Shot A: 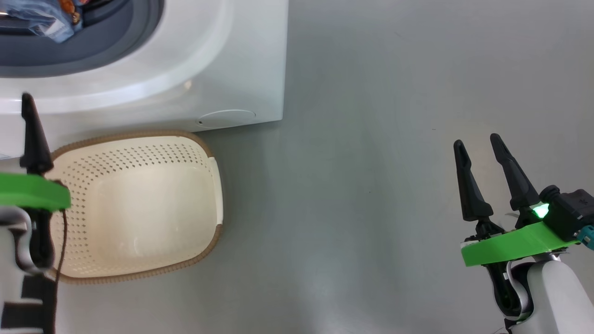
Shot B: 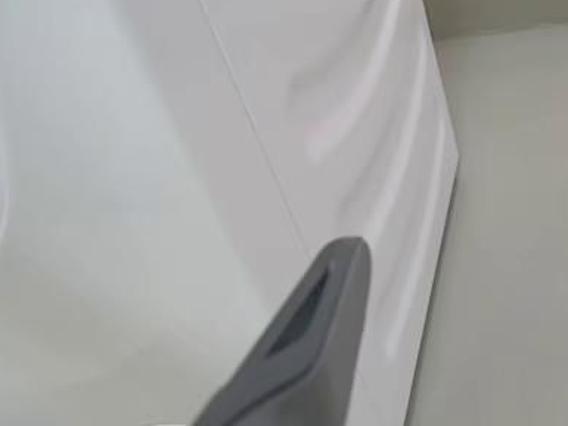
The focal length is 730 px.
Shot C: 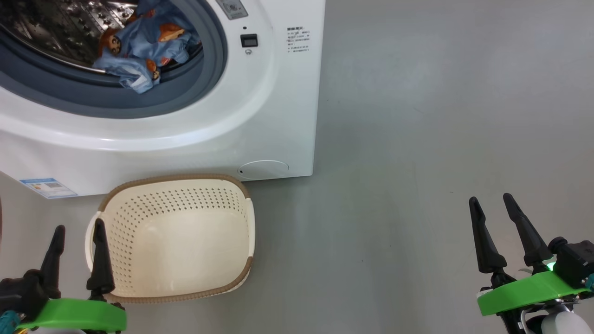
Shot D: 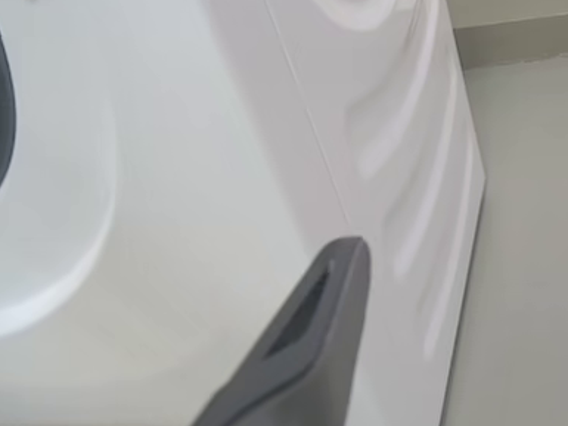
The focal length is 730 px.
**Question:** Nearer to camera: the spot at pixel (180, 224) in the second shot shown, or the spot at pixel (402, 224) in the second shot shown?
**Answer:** The spot at pixel (180, 224) in the second shot shown.

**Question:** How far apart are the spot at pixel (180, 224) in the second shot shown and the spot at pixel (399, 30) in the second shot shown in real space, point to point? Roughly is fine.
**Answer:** 244 mm.

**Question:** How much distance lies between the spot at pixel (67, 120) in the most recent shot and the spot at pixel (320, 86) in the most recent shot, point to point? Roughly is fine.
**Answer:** 107 mm.

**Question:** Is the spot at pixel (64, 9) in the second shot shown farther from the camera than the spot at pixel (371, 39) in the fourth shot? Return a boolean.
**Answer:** False

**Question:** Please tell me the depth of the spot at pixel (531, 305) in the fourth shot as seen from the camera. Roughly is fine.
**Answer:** 539 mm.

